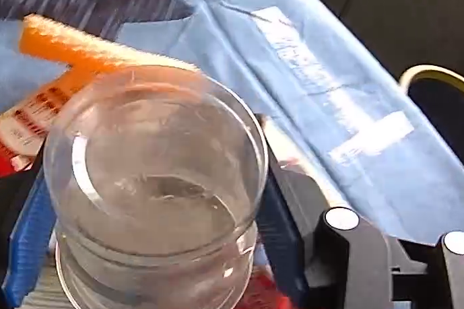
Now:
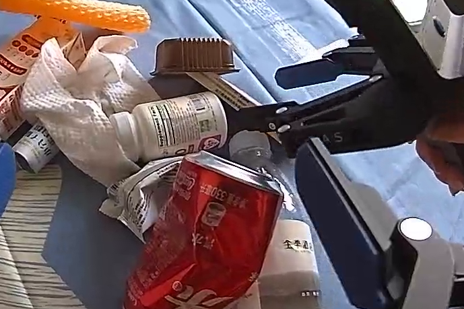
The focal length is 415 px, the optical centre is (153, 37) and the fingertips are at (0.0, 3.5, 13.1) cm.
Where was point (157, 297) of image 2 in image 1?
out of view
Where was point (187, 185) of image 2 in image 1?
[266, 307]
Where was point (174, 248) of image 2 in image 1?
out of view
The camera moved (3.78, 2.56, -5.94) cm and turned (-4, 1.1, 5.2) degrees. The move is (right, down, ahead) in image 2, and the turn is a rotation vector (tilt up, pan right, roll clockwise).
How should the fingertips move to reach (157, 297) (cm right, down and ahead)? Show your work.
Match in image 1: out of view, so can't triangulate
Depth ≈ 19.2 cm
Right of the camera ≈ 0.2 cm
Down from the camera ≈ 14.0 cm
From the fingertips = (right, down, depth) - fingertips = (0.2, 14.0, 19.2) - (0.0, 3.5, 13.1) = (0.2, 10.5, 6.1) cm
Is that point where the fingertips would close? no
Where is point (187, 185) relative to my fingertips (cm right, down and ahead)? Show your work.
Match in image 1: (266, 307)
Lens distortion: too large to triangulate
Depth ≈ 20.7 cm
Right of the camera ≈ 1.8 cm
Down from the camera ≈ 7.7 cm
From the fingertips = (right, down, depth) - fingertips = (1.8, 7.7, 20.7) - (0.0, 3.5, 13.1) = (1.8, 4.2, 7.6) cm
Is that point where the fingertips would close? no
